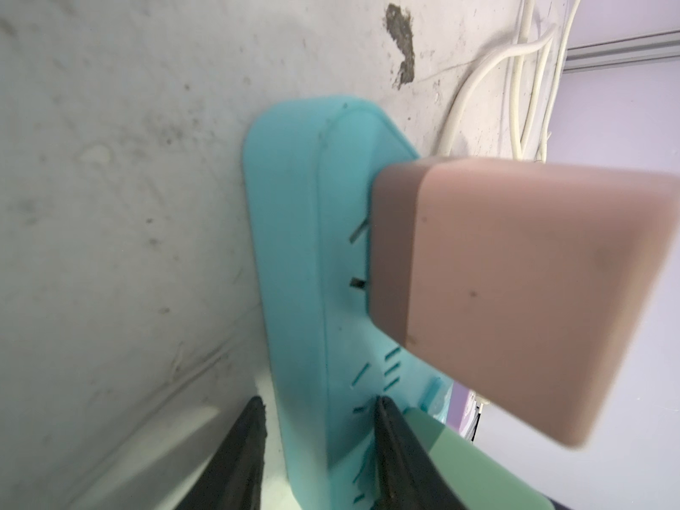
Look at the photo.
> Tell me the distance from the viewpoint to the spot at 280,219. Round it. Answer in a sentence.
The depth of the spot at 280,219 is 0.07 m.
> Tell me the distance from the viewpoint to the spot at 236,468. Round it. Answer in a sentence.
The depth of the spot at 236,468 is 0.06 m.
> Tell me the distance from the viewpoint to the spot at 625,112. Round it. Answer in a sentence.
The depth of the spot at 625,112 is 0.56 m.
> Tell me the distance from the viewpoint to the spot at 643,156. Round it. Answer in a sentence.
The depth of the spot at 643,156 is 0.55 m.
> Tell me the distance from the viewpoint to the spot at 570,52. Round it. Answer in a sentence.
The depth of the spot at 570,52 is 0.58 m.
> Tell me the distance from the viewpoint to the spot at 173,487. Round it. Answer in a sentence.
The depth of the spot at 173,487 is 0.08 m.
